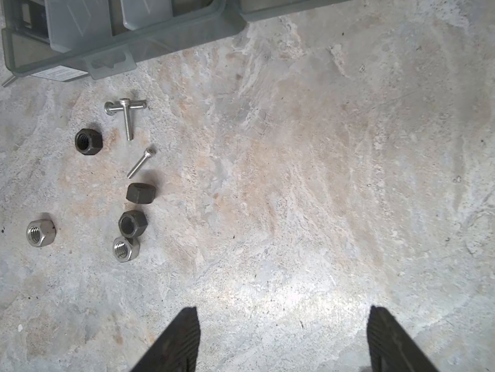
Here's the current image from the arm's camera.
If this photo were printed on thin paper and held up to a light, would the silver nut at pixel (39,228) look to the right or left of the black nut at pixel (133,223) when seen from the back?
right

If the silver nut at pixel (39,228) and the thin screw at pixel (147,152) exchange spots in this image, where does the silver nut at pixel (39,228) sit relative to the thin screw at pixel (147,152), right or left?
right

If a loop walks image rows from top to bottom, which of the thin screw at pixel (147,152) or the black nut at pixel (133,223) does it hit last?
the black nut

